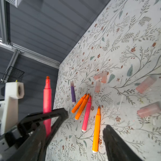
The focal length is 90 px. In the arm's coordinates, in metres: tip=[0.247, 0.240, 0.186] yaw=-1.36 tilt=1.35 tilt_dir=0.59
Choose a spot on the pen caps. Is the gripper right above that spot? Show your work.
Pen caps: pixel (145, 84)
Where the gripper would land: (154, 139)
Offset right in the picture ≈ 0.033 m (measured parallel to the ground, though from here the point appears left of the landing spot)
Offset up in the picture ≈ 0.090 m
Picture right, in the arm's axes = (cos(yaw), sin(yaw)) = (cos(-1.36), sin(-1.36)) = (0.209, -0.978)
Picture up, in the arm's axes = (-sin(yaw), cos(yaw)) = (0.978, 0.209)
Move = offset right × picture right + offset up × picture up = 0.033 × (0.209, -0.978) + 0.090 × (0.978, 0.209) = (0.095, -0.013) m
Goal = tip + move = (0.247, 0.240) + (0.095, -0.013) = (0.342, 0.227) m
Distance to move = √(0.095² + (-0.013)²) = 0.096 m
Lined up (within 0.02 m)? 0.096 ≥ 0.02, so no
